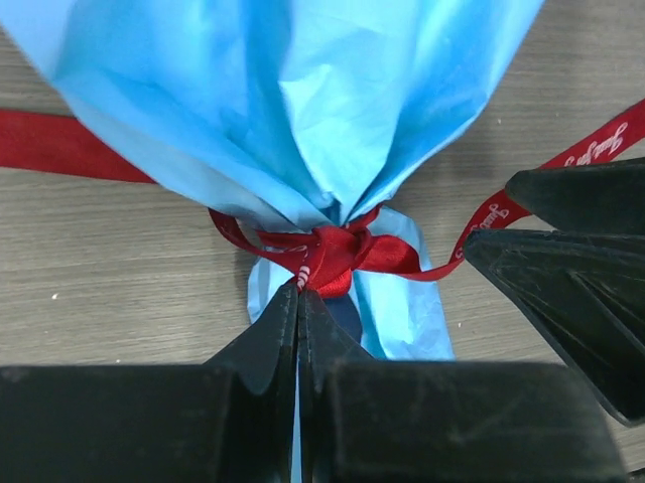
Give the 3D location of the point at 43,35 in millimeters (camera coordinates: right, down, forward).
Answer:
(-70, -52, 105)

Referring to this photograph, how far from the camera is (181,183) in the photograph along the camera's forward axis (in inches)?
5.86

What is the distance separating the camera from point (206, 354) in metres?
0.23

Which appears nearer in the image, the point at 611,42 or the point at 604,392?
the point at 604,392

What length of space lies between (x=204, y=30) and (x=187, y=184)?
5.3cm

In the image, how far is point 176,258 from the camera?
0.22 meters

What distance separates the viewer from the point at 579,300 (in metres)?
0.15

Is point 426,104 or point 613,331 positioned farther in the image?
point 426,104

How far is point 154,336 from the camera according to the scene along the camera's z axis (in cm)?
22.2

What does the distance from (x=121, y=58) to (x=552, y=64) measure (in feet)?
0.82

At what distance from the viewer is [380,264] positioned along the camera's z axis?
0.18 metres

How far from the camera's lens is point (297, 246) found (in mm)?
168

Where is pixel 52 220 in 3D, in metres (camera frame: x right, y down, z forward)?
(-0.124, -0.009, 0.193)

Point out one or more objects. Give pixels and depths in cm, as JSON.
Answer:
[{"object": "dark red ribbon", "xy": [335, 252], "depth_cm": 16.1}]

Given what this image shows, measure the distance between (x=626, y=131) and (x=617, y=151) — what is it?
1.4 cm

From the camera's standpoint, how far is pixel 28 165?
184 mm

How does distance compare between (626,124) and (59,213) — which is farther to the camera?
(626,124)

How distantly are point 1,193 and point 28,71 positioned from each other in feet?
0.18
